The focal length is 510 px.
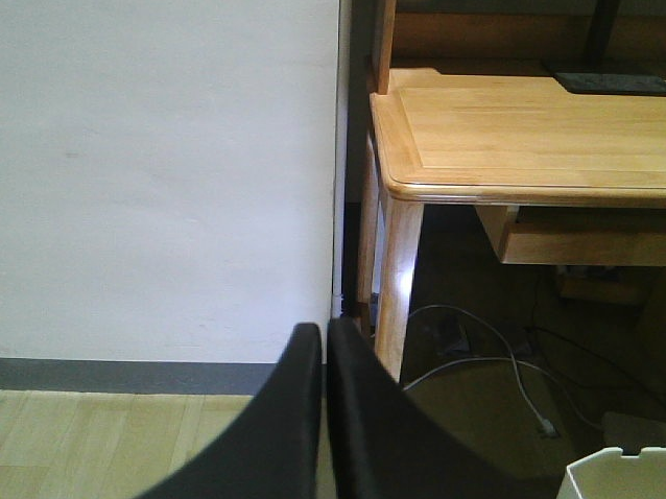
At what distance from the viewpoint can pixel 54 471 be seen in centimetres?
107.0

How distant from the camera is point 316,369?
0.311 feet

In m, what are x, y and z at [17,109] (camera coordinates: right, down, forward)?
(-0.522, -0.232, 0.842)

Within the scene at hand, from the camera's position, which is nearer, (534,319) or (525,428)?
(525,428)

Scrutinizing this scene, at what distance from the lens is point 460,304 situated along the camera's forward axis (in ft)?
5.13

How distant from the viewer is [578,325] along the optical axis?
150.9 centimetres

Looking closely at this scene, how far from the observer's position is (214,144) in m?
0.88

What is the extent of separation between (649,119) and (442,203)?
412 millimetres

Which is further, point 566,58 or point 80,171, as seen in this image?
point 566,58

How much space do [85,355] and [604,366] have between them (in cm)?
129.0

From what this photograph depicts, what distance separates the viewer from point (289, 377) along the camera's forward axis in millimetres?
92

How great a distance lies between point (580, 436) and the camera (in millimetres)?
1218

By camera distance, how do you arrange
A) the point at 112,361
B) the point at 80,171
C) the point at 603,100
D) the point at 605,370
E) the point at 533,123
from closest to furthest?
1. the point at 533,123
2. the point at 603,100
3. the point at 80,171
4. the point at 112,361
5. the point at 605,370

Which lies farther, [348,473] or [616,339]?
[616,339]

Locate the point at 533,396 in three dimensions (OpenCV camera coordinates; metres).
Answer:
(0.491, 0.359, 1.307)

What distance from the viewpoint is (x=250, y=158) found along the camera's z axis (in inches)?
35.31

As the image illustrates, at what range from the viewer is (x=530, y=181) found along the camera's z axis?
1.980 feet

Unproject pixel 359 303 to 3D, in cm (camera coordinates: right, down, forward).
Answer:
(7.1, 14.3, 138.7)

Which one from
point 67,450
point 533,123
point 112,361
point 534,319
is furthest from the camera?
point 534,319

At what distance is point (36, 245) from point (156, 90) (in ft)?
1.41

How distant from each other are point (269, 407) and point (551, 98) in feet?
2.85

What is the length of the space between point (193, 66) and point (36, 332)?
0.73 meters

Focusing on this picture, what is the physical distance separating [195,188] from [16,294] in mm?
489
